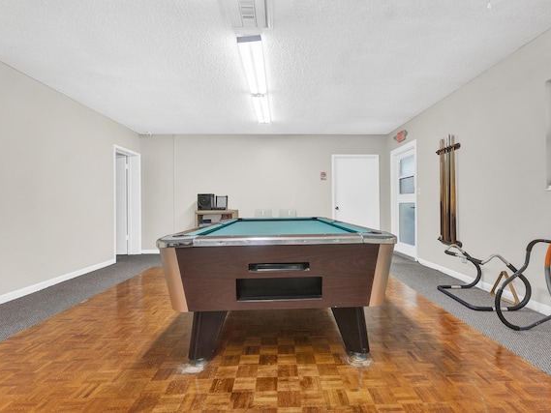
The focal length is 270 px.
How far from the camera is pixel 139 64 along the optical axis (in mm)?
2850

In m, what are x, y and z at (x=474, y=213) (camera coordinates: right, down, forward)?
(2.34, 0.08, 3.08)

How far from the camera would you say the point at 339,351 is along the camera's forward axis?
69.1 inches

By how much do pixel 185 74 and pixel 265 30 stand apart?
124cm

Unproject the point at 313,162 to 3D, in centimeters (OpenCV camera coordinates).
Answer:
(80, -91, 561)

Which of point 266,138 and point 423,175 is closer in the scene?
point 423,175

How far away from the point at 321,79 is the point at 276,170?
2637mm

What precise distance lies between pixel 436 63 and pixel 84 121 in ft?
15.1

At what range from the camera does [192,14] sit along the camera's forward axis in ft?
6.89

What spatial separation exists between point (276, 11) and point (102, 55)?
1799mm

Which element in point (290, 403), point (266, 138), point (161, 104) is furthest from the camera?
point (266, 138)

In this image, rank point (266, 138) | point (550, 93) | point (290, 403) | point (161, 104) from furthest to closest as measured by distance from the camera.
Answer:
point (266, 138)
point (161, 104)
point (550, 93)
point (290, 403)

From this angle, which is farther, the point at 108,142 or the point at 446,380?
the point at 108,142

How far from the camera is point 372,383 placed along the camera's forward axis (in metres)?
1.42

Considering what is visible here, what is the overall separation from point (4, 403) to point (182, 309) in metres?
0.90

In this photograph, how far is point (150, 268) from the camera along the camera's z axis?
4347 millimetres

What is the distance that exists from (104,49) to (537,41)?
3.89 meters

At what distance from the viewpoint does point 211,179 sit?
18.5ft

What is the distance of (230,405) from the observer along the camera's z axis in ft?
4.29

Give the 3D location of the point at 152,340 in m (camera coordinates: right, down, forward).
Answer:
(-0.87, 0.97, 2.00)

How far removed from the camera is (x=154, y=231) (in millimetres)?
5624

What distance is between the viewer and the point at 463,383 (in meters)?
1.40

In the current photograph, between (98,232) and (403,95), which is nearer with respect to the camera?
(403,95)
